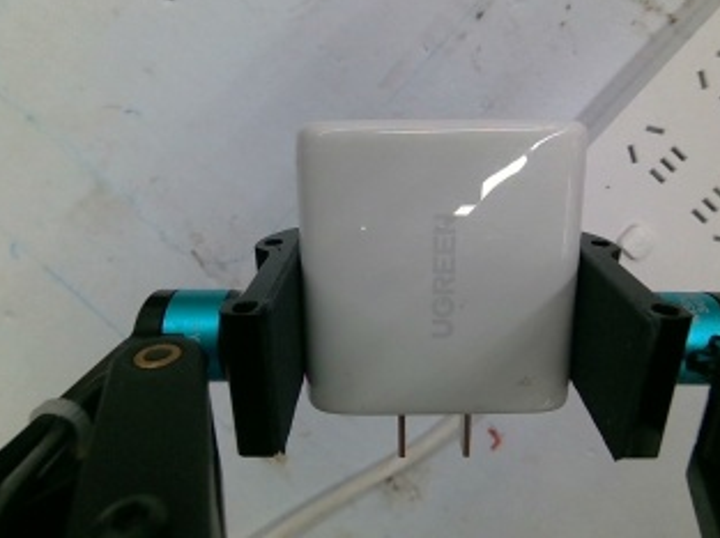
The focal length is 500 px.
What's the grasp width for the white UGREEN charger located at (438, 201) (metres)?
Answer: 0.049 m
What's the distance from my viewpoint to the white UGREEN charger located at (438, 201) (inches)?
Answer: 3.4 in
